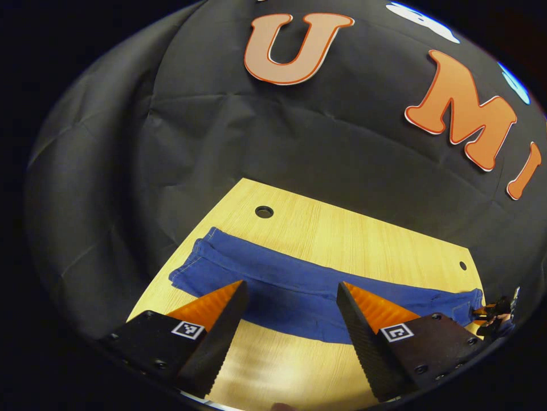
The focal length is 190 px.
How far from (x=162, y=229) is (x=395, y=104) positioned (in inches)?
38.80

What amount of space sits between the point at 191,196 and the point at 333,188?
56.3 cm

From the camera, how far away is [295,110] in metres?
0.406

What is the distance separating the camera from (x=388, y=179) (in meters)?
0.449

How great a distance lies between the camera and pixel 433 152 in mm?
315

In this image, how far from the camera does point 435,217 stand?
0.462m

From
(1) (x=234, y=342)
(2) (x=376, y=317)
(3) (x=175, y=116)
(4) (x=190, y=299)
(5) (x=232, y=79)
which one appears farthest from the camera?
(3) (x=175, y=116)

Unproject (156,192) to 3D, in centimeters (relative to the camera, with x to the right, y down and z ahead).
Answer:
(-48.4, -6.5, 64.3)

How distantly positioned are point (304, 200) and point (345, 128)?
0.335 metres

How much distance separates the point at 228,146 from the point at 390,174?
1.716 feet

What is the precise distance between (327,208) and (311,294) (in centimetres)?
36.8

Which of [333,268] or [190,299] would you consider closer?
[190,299]

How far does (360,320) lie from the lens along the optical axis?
80 mm

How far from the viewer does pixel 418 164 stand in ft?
1.205

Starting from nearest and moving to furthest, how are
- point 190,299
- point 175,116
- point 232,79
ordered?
point 190,299
point 232,79
point 175,116

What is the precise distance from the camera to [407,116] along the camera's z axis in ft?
0.942

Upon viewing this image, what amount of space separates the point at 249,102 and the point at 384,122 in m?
0.361

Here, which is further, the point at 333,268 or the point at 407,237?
the point at 407,237

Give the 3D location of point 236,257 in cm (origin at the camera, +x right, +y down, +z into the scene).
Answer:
(-9.1, 13.9, 41.6)

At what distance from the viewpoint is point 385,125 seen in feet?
1.099

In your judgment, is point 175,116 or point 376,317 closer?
point 376,317

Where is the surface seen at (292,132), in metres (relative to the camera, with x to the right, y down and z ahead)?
(0.048, -0.229, 0.463)

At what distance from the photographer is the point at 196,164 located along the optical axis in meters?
0.644
